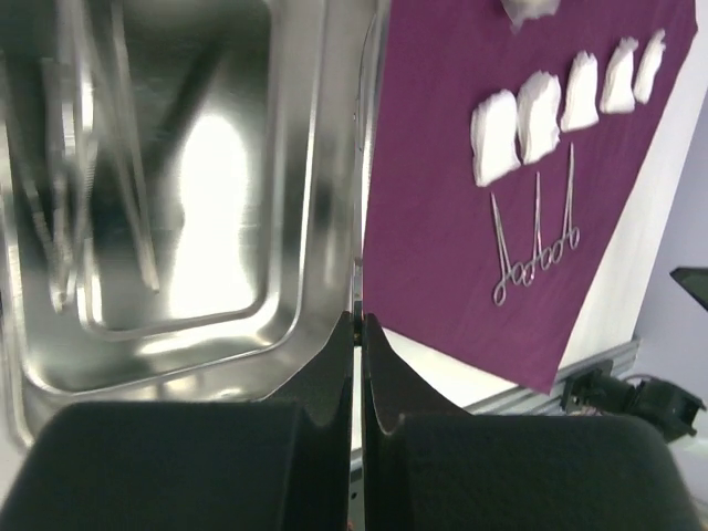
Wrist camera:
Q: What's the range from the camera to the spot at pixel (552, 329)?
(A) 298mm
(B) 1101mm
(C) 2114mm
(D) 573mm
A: D
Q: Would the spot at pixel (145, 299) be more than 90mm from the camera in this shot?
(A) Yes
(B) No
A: A
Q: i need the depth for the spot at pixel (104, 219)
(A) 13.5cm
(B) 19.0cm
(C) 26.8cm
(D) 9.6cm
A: B
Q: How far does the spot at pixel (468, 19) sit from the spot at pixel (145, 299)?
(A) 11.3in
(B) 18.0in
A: A
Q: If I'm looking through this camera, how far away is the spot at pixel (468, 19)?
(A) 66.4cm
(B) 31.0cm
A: B
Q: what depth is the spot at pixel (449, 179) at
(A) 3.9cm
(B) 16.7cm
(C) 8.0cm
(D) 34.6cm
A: D
